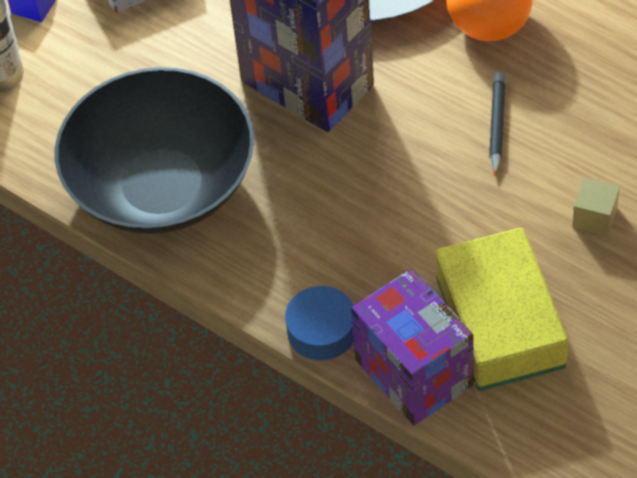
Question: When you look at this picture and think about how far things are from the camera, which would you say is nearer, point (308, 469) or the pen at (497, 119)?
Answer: The pen at (497, 119).

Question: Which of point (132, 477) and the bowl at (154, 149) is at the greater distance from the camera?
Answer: Point (132, 477).

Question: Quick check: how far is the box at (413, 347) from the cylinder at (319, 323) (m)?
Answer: Roughly 0.11 m.

